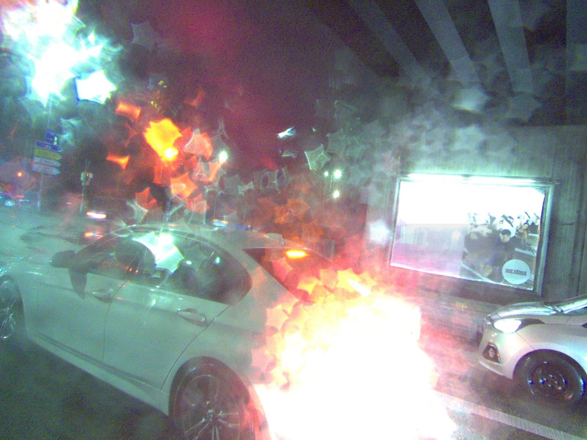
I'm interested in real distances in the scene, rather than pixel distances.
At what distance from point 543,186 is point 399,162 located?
3706 millimetres

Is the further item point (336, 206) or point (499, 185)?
point (336, 206)

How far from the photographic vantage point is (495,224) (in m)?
9.65

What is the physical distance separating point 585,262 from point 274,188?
75.0ft

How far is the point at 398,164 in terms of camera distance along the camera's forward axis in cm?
1105

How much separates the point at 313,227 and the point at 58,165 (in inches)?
770

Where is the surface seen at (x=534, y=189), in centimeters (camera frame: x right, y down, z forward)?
(608, -74, 927)

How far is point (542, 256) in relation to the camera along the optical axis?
9.09 meters

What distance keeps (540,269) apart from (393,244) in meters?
3.64

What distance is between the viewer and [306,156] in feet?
122

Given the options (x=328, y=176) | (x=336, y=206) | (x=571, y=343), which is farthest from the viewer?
(x=328, y=176)

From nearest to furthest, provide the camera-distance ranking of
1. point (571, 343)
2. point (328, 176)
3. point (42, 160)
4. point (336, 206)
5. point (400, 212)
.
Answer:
point (571, 343)
point (400, 212)
point (336, 206)
point (42, 160)
point (328, 176)

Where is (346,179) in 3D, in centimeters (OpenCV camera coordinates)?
(538, -397, 3736)

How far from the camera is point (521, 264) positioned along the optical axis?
30.6 feet

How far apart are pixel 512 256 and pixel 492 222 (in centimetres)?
98

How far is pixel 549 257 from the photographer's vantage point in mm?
9100

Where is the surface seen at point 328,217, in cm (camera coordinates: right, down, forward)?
(158, -11, 1663)

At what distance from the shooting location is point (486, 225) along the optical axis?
31.9ft

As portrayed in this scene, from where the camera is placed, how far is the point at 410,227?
10633mm

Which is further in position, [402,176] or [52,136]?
[52,136]

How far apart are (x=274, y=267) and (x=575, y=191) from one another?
9427 mm

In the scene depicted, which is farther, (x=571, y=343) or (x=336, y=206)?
(x=336, y=206)

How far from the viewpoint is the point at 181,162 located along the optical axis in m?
12.3
